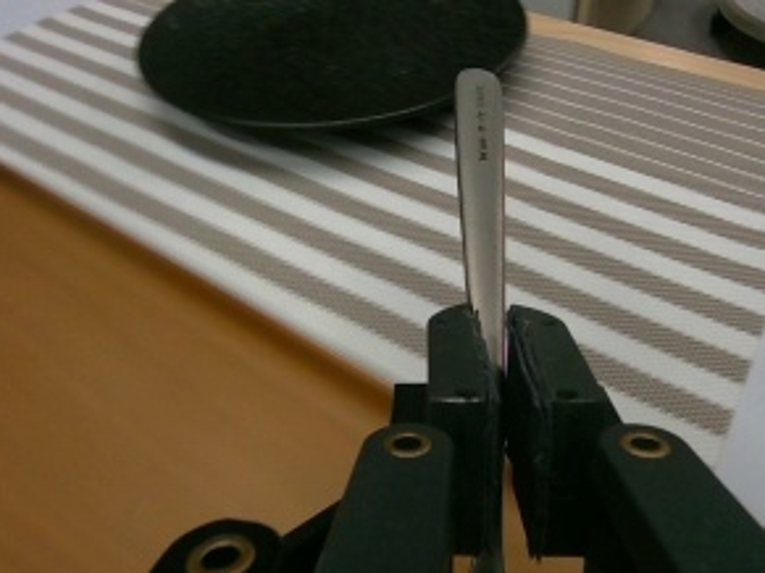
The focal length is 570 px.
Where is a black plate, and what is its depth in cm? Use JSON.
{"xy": [266, 64], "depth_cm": 30.9}
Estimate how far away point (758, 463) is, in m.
0.17
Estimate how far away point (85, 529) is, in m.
0.15
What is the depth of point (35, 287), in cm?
21.1
